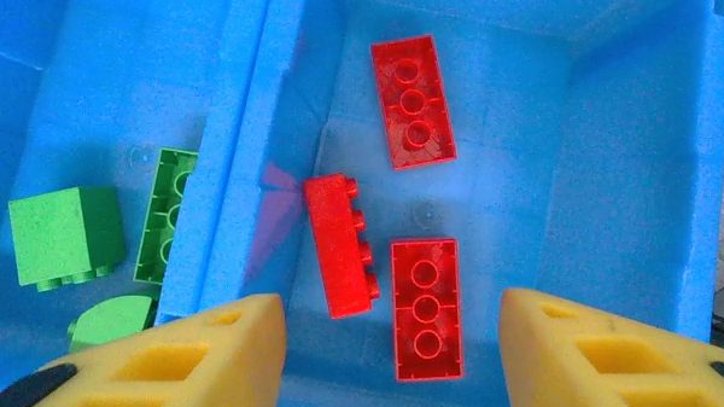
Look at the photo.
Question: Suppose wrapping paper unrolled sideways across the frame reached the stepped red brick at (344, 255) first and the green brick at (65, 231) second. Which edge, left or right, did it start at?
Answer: Right.

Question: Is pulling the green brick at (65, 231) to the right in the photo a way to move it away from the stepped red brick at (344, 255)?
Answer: No.

